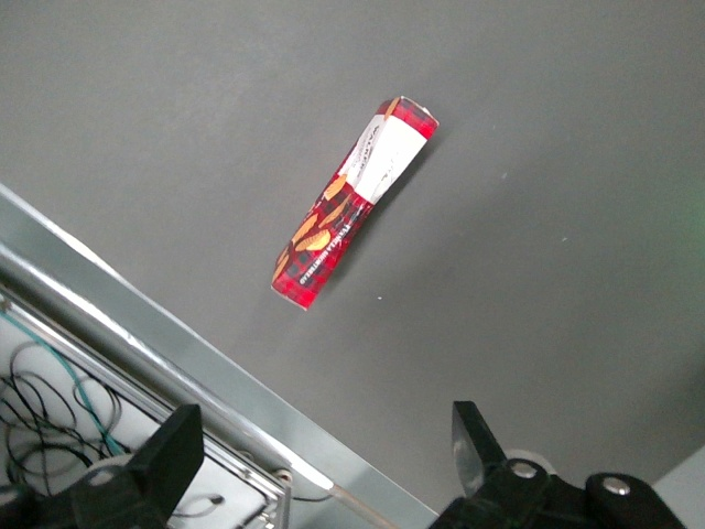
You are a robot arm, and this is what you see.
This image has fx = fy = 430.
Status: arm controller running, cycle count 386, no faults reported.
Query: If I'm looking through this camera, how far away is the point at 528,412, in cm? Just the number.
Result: 60.6
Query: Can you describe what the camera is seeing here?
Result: A long packaged item lies at an angle on a plain grey surface. A metal frame crosses the lower left, with tangled dark cables and a teal one on a white area beyond it. Black gripper parts poke in along the bottom edge.
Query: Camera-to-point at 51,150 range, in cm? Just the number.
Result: 45.5
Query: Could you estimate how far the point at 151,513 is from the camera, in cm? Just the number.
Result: 8.4
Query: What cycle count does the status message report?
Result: The reported cycle count is 386.
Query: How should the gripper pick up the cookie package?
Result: Gently, across its narrow width, without crushing it.
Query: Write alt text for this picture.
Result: A red and white snack box with pictures of cookies lies on a grey surface beside a metal frame.
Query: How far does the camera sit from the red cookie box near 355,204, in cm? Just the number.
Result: 38.2
